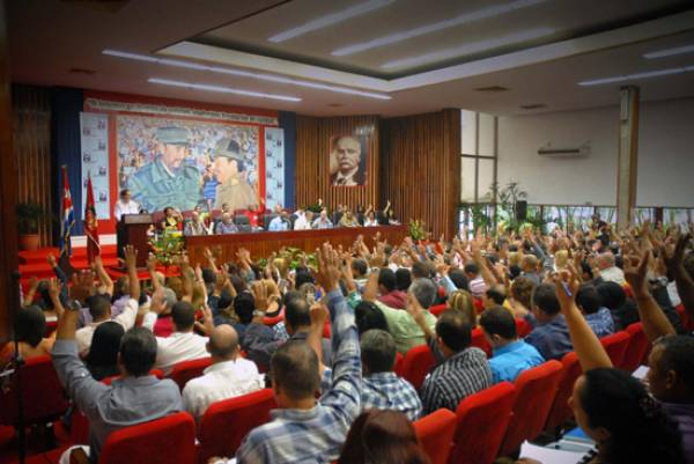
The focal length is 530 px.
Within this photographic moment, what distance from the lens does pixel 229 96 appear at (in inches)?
462

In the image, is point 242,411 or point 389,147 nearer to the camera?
point 242,411

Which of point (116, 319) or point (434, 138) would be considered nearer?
point (116, 319)

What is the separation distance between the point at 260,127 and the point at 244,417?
38.6ft

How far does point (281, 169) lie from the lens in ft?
46.4

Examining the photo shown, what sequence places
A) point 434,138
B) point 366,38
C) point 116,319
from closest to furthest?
point 116,319 → point 366,38 → point 434,138

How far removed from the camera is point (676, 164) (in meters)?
13.1

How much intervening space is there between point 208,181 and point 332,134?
4.03 m

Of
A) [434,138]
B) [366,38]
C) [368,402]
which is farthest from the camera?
[434,138]

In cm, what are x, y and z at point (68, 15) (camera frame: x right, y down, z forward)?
(-325, -252, 616)

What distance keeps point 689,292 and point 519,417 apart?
115cm

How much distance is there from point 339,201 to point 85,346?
12.0m

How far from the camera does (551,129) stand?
15148 millimetres

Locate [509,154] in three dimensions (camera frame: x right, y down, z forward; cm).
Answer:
(497, -237, 1616)

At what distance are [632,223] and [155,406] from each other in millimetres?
10765

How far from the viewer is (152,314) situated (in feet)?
11.4

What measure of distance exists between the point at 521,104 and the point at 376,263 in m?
8.55

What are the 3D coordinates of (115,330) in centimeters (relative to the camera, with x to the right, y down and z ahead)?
(-128, 54, 291)

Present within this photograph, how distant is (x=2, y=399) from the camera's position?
128 inches

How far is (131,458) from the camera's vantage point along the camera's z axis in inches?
81.6

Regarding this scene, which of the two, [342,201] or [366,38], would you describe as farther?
[342,201]

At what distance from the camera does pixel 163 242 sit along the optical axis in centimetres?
859

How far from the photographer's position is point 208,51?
8680 mm
